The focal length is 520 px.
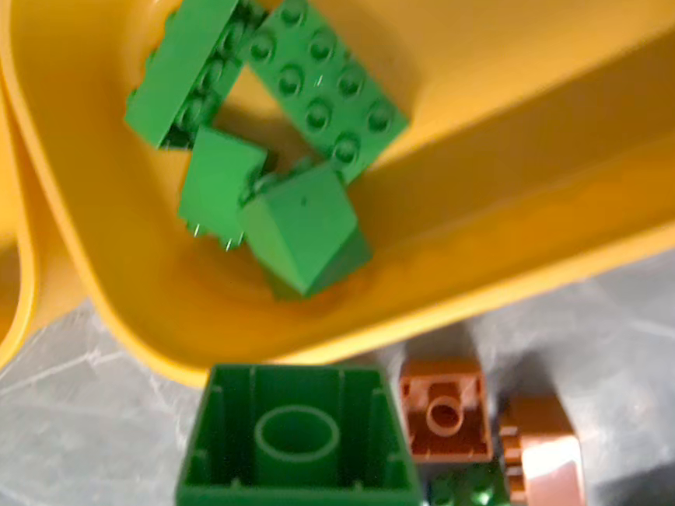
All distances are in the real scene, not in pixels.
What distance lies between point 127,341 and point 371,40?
0.139 m

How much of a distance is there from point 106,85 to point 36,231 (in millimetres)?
66

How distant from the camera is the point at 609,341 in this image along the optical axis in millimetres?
214

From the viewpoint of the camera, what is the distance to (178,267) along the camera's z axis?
215mm

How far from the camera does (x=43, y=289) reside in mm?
189

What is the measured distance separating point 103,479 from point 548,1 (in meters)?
0.289

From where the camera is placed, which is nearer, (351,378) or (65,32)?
(351,378)

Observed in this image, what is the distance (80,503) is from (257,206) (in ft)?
0.673

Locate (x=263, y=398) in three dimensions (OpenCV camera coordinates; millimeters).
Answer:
(-13, 23, 88)

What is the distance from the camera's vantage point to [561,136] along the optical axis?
0.655 feet

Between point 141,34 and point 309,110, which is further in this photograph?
point 141,34

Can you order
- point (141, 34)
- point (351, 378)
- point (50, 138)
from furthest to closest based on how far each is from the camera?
point (141, 34) > point (50, 138) > point (351, 378)

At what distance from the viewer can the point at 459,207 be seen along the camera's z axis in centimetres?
20.9

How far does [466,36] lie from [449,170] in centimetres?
4.6

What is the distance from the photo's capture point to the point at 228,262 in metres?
0.228

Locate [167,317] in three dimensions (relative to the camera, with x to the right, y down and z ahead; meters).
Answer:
(-0.064, 0.023, 0.190)

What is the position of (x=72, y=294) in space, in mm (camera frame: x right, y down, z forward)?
(-118, 17, 222)

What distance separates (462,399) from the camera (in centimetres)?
21.1

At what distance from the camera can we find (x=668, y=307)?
0.209 meters

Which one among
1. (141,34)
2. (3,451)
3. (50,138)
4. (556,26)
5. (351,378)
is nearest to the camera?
(351,378)

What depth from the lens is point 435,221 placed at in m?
0.211

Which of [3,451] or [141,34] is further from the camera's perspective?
[3,451]

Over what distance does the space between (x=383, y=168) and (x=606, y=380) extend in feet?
0.381
